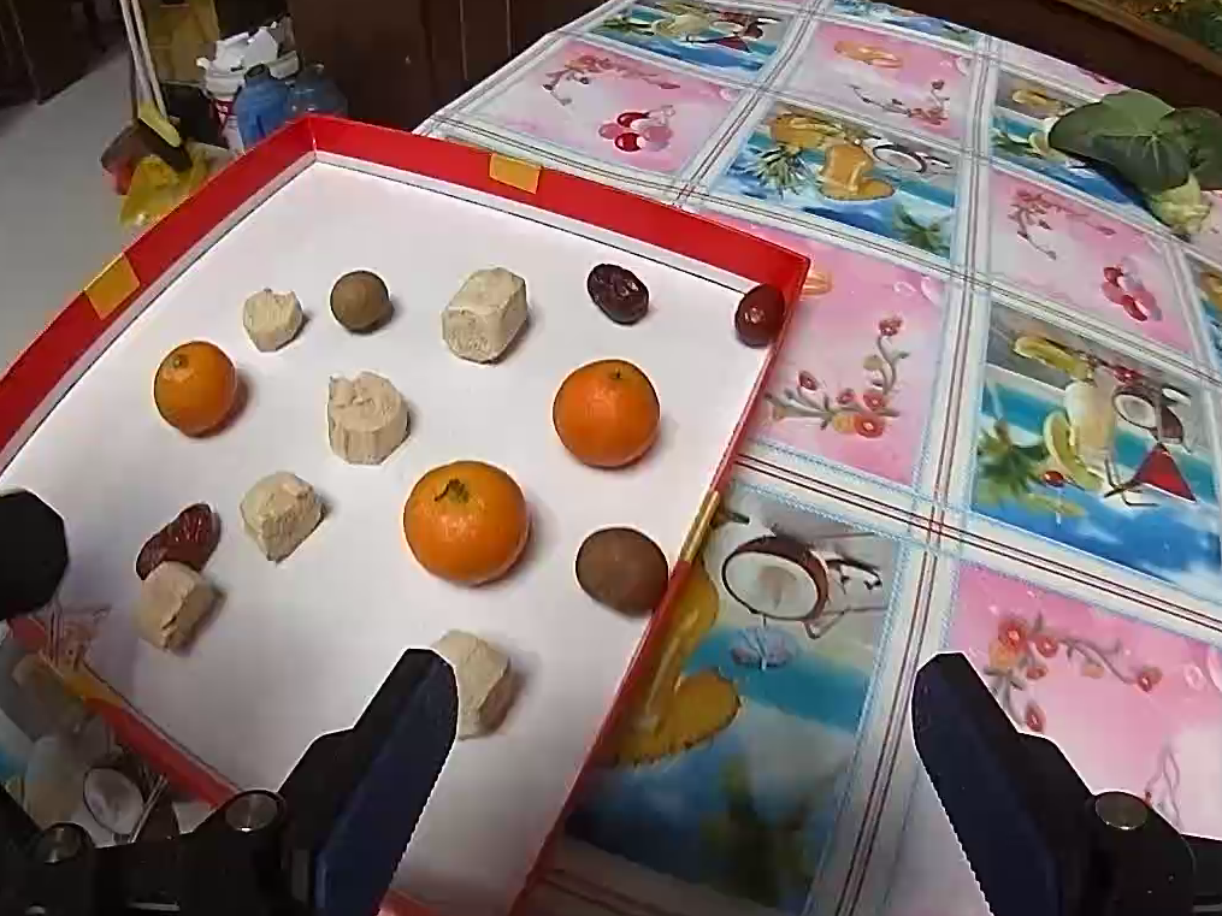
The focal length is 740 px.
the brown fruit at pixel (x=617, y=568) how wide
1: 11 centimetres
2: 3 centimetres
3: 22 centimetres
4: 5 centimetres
2
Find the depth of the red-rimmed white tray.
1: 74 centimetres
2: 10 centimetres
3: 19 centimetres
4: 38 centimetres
3
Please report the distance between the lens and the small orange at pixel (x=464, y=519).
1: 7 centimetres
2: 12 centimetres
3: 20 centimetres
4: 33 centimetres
3
